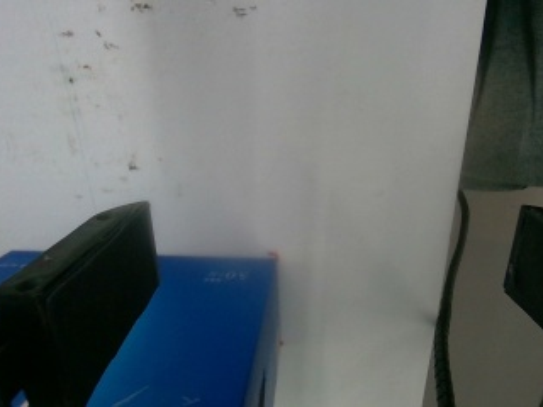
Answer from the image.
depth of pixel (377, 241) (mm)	299
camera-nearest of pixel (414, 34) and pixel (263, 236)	pixel (414, 34)
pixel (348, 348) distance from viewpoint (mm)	342
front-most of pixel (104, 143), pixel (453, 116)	pixel (453, 116)
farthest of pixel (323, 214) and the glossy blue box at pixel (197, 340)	pixel (323, 214)
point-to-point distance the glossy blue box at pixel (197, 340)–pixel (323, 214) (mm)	133
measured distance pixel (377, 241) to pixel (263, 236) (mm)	94
